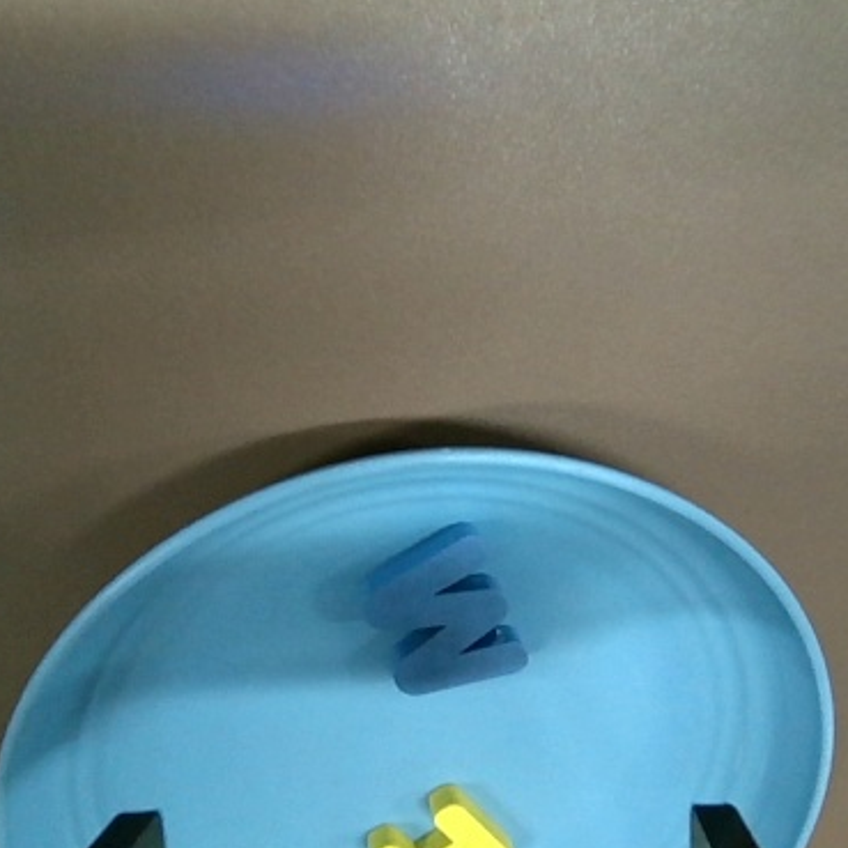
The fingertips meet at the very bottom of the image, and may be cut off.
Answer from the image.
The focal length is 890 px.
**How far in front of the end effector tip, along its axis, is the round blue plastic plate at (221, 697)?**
Looks like 0.044 m.

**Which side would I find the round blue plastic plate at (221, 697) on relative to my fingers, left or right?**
left

